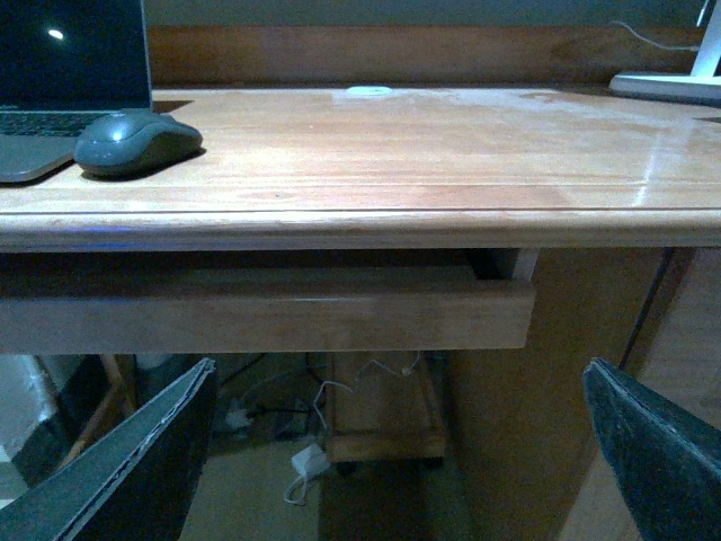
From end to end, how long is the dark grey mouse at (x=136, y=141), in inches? 4 inches
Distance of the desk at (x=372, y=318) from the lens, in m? 0.31 meters
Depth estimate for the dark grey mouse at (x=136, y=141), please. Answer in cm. 31 centimeters
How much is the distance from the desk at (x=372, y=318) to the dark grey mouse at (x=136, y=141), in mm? 206 millimeters
